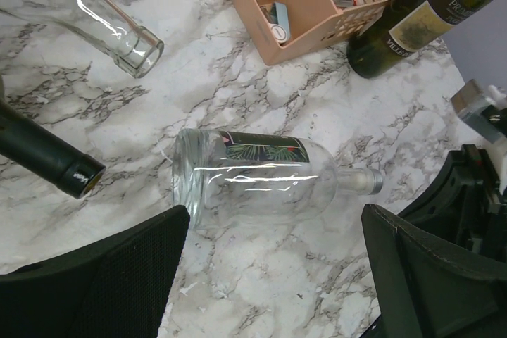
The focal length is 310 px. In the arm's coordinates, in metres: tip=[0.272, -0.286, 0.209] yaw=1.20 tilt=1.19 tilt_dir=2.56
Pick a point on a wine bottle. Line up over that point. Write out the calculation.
Wine bottle: pixel (20, 140)
Going straight down, the gripper lands at: (197, 235)
Gap right in the image ≈ -0.133 m
Gap up in the image ≈ 0.051 m
Image right, in the arm's axes = (cos(yaw), sin(yaw)) = (cos(1.20), sin(1.20)) = (0.362, 0.932)
Image up, in the arm's axes = (-sin(yaw), cos(yaw)) = (-0.932, 0.362)
Move = gap right × image right + gap up × image up = -0.133 × (0.362, 0.932) + 0.051 × (-0.932, 0.362) = (-0.096, -0.105) m
Goal = tip + move = (0.272, -0.286) + (-0.096, -0.105) = (0.176, -0.391) m
Distance to move = √((-0.096)² + (-0.105)²) = 0.142 m
Already lined up (within 0.02 m)? 0.142 ≥ 0.02, so no
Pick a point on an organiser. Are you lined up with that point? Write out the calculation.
Organiser: pixel (322, 24)
Going straight down, the gripper lands at: (197, 235)
Gap right in the image ≈ 0.109 m
Gap up in the image ≈ 0.238 m
Image right, in the arm's axes = (cos(yaw), sin(yaw)) = (cos(1.20), sin(1.20)) = (0.362, 0.932)
Image up, in the arm's axes = (-sin(yaw), cos(yaw)) = (-0.932, 0.362)
Move = gap right × image right + gap up × image up = 0.109 × (0.362, 0.932) + 0.238 × (-0.932, 0.362) = (-0.182, 0.188) m
Goal = tip + move = (0.272, -0.286) + (-0.182, 0.188) = (0.090, -0.098) m
Distance to move = √((-0.182)² + 0.188²) = 0.262 m
Lined up (within 0.02 m)? 0.262 ≥ 0.02, so no
